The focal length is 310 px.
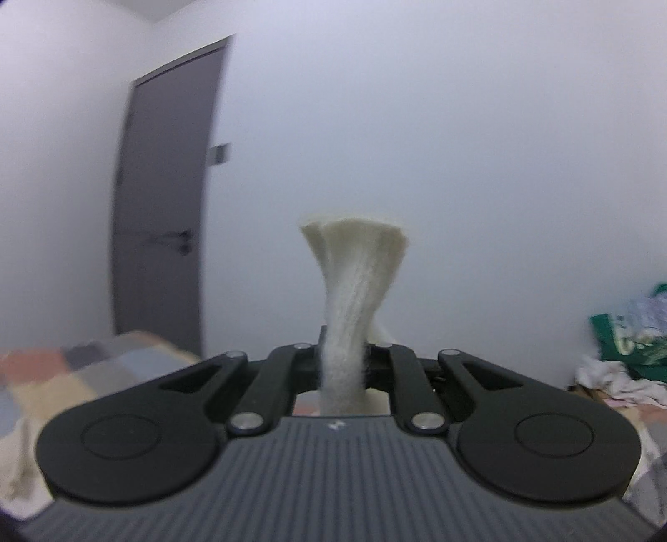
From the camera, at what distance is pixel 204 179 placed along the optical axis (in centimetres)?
140.3

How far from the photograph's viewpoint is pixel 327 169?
46.78 inches

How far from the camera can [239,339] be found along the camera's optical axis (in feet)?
4.513

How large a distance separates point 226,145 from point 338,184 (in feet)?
2.048

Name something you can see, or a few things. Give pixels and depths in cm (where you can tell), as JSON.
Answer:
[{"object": "cream sweater", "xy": [354, 284]}, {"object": "dark door", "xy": [167, 200], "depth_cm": 149.9}]

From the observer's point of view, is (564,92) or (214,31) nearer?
(564,92)

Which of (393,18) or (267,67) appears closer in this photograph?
(393,18)

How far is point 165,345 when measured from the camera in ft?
3.049

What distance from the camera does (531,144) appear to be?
3.032 ft

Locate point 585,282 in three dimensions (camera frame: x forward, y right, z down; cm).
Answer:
(88.7, 91.0, 8.2)

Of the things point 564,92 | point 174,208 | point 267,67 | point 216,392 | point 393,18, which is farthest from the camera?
point 174,208

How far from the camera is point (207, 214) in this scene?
1399mm

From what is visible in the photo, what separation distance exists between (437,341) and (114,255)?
2.018 m

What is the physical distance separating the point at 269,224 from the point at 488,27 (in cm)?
128.0

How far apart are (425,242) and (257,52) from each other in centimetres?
123.3

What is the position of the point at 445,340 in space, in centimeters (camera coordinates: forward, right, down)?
(107.6, 38.5, 29.5)

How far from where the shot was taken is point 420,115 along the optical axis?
1052mm

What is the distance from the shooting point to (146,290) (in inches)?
62.55
